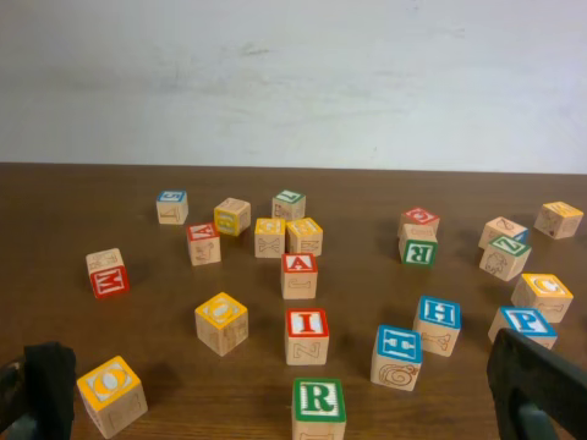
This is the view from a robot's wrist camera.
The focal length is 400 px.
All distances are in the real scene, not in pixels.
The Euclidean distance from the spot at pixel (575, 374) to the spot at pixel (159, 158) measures 61.5 cm.
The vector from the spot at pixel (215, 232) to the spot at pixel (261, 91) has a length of 26.1 cm.
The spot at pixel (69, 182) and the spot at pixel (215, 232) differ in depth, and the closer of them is the spot at pixel (215, 232).
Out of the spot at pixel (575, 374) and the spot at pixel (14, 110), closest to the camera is the spot at pixel (575, 374).
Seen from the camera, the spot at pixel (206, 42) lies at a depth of 53.2 cm.
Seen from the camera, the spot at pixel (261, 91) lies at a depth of 56.7 cm.
